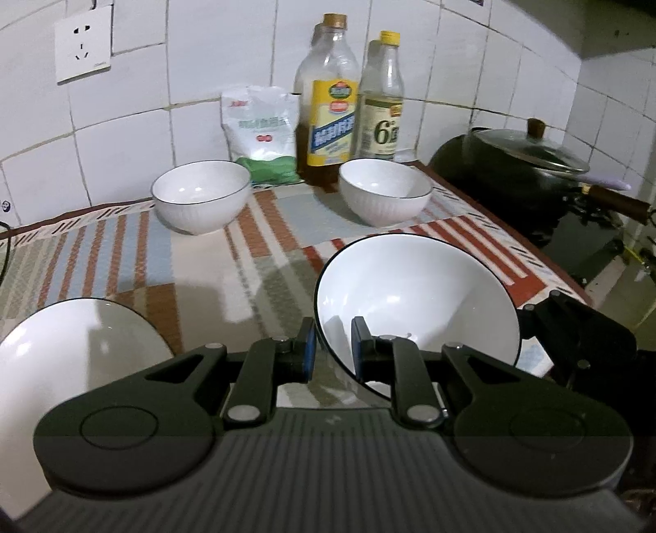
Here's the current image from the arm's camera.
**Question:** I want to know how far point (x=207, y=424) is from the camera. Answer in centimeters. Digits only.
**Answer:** 5.3

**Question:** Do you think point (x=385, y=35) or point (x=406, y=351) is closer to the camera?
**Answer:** point (x=406, y=351)

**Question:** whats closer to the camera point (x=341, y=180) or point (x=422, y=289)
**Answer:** point (x=422, y=289)

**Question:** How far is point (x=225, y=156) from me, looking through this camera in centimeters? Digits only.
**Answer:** 43.4

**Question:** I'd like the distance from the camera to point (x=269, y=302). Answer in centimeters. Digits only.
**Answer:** 26.8

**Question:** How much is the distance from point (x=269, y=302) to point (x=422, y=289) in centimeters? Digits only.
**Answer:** 13.4

